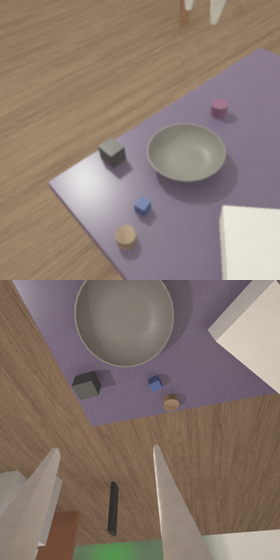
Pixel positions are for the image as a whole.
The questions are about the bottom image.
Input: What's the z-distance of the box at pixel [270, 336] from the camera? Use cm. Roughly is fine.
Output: 36 cm
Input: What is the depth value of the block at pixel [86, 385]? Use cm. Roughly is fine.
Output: 43 cm
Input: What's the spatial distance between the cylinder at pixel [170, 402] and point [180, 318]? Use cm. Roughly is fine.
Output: 19 cm
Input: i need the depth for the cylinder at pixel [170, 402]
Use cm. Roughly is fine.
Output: 50 cm
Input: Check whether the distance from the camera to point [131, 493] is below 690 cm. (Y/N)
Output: Y
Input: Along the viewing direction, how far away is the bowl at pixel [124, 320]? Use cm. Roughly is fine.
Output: 38 cm
